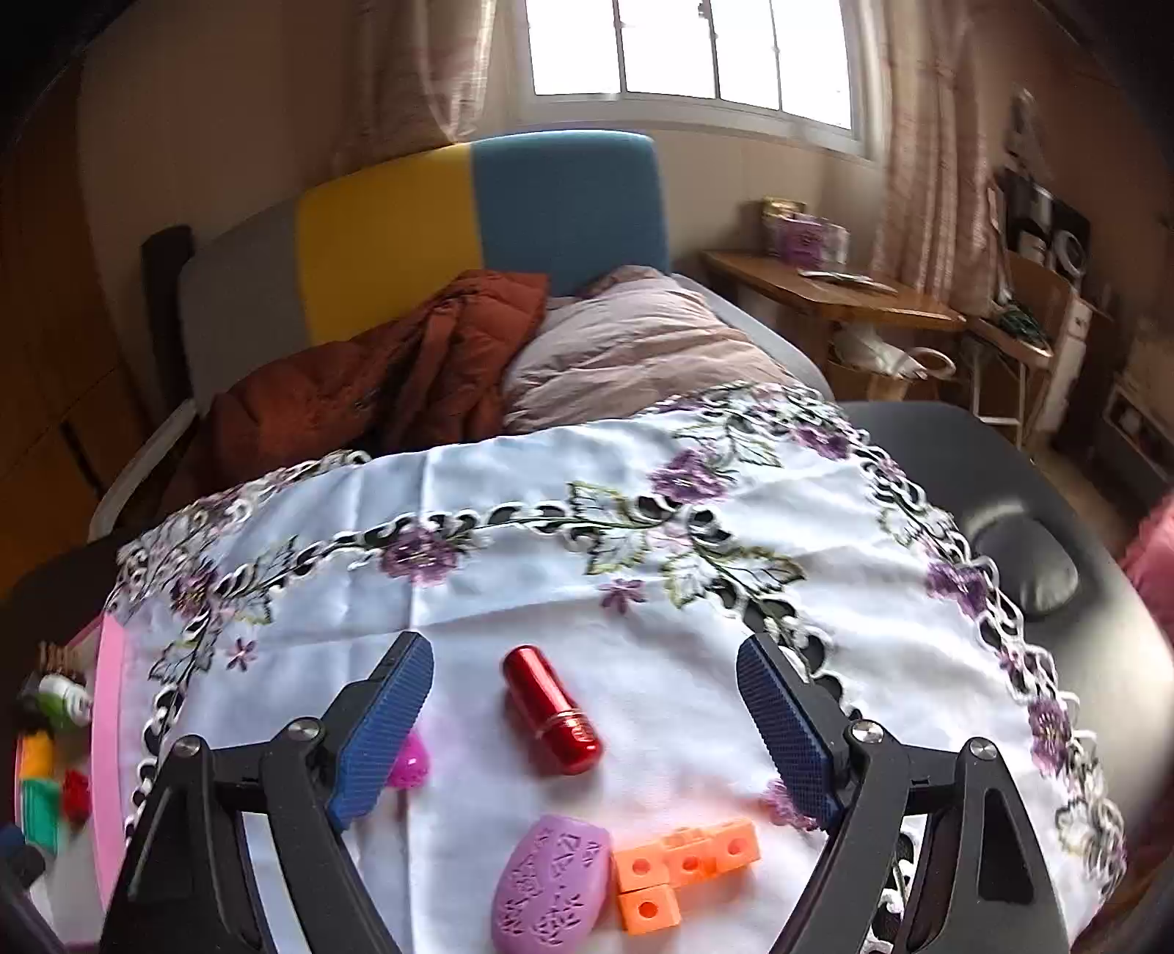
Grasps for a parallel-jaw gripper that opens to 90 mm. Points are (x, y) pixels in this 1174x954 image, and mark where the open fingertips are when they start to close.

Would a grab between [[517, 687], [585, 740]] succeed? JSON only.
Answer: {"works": false, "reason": "too_narrow"}

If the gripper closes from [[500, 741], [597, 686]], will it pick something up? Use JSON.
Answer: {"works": true}

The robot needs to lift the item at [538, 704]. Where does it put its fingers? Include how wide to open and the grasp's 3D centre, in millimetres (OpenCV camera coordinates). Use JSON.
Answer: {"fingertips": [[508, 734], [588, 691]], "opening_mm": 46, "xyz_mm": [-17, 100, 210]}

